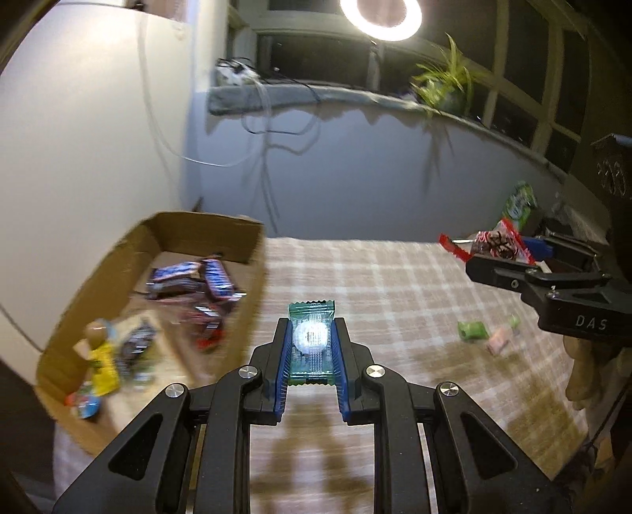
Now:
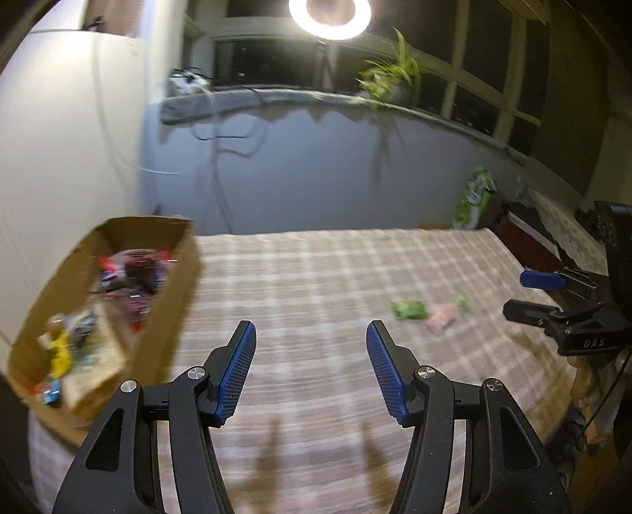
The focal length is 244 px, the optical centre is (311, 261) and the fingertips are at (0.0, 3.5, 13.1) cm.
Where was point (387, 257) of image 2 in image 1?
[450, 274]
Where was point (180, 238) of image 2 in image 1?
[250, 242]
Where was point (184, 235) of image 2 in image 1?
[255, 240]
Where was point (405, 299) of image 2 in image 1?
[468, 319]
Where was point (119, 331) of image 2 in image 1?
[179, 347]
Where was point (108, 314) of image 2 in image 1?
[165, 326]
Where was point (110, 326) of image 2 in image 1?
[168, 341]
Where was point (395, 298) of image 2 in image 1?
[460, 318]
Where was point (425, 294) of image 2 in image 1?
[485, 314]
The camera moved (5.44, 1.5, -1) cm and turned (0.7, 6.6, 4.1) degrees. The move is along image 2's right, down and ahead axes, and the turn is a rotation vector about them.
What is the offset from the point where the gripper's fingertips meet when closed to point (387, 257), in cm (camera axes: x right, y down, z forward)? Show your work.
Match in image 1: (450, 274)
Lens distortion: too large to triangulate
Depth by eye ≈ 33.7 cm
Right of the camera ≈ 10.9 cm
Down from the camera ≈ -0.6 cm
Offset = (right, down, depth) − fingertips = (10.9, -0.6, 33.7) − (0.0, 3.5, 13.1) = (10.9, -4.1, 20.6) cm
Would the fingertips close on that exact spot? no
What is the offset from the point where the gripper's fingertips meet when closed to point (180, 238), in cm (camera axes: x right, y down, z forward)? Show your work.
Match in image 1: (250, 242)
Lens distortion: too large to triangulate
Depth by eye ≈ 26.6 cm
Right of the camera ≈ -16.0 cm
Down from the camera ≈ -2.8 cm
Offset = (right, down, depth) − fingertips = (-16.0, -2.8, 26.6) − (0.0, 3.5, 13.1) = (-16.0, -6.3, 13.5) cm
Would the fingertips close on that exact spot? no
